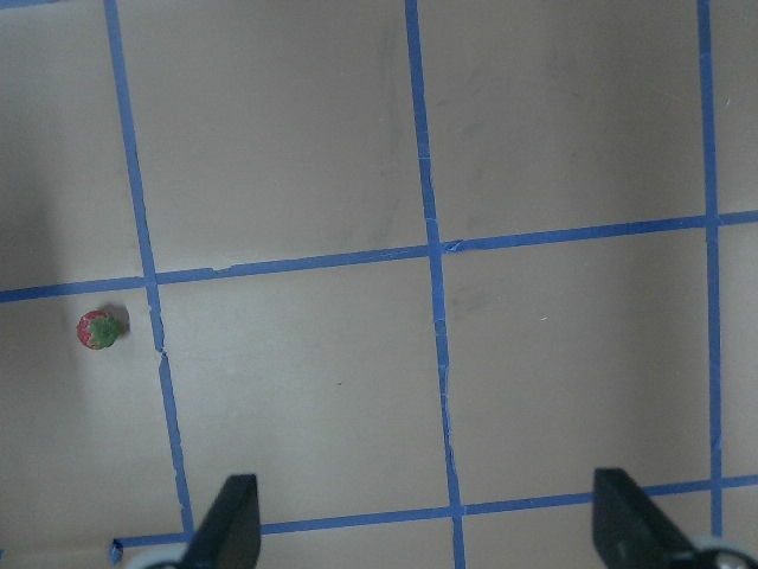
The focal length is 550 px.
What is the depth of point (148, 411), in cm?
48.7
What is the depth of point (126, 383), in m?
0.48
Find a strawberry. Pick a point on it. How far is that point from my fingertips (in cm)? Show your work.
Where the fingertips would meet: pixel (422, 484), depth: about 16.0 cm
Strawberry: pixel (98, 328), depth: about 45.1 cm
Forward = object depth - fingertip depth = 45.1 - 16.0 = 29.1 cm
Right of the fingertips: about -24.3 cm
Down from the fingertips: about -2.3 cm
Distance = sqrt(forward^2 + right^2 + down^2) = sqrt(29.1^2 + (-24.3)^2 + (-2.3)^2) = 38.0 cm
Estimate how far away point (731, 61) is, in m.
0.45
